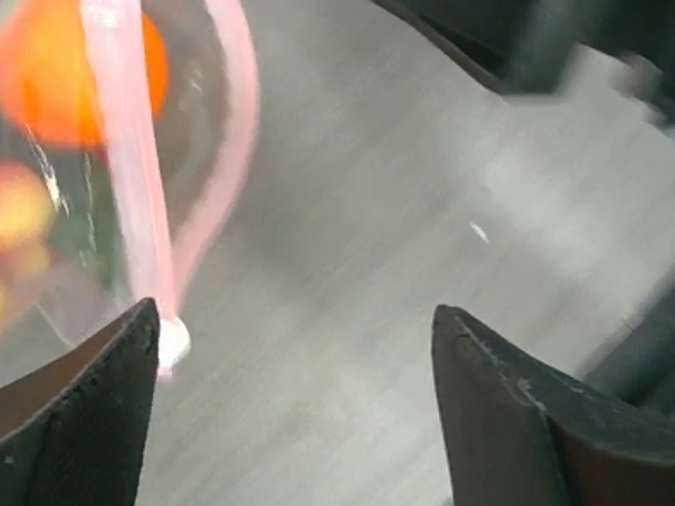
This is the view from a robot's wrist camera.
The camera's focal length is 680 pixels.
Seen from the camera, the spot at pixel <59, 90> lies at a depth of 26.7 cm.
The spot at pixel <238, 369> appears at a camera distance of 35.9 cm.
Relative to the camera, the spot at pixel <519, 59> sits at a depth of 15.3 cm.
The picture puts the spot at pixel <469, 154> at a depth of 37.5 cm.
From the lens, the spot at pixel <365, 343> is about 36.9 cm away.
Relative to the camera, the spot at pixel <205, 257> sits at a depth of 35.6 cm.
